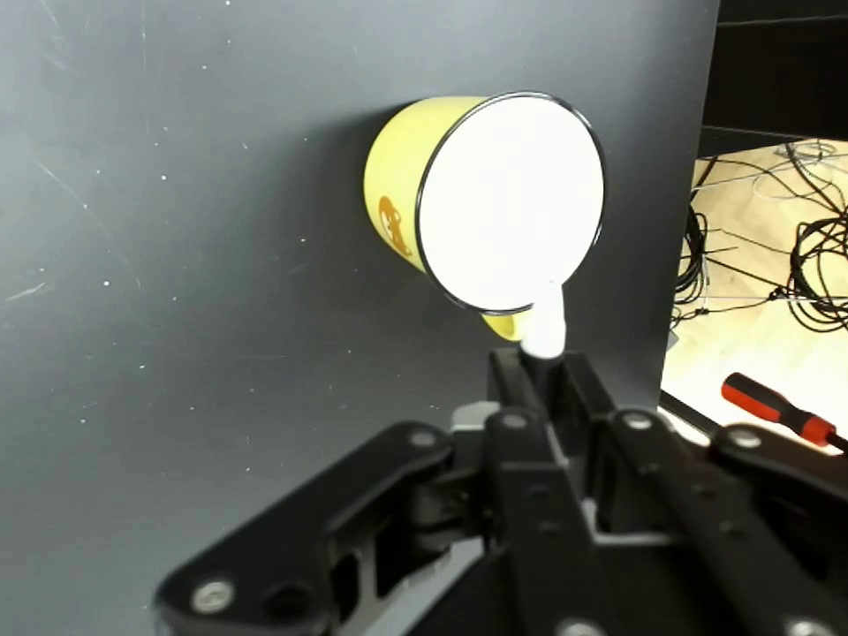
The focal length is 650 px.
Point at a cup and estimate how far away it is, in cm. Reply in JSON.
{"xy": [482, 173], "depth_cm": 26.6}
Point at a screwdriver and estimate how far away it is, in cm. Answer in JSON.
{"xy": [742, 389], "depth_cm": 54.5}
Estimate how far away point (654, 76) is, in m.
0.38
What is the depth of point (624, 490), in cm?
12.0
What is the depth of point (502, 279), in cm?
28.7
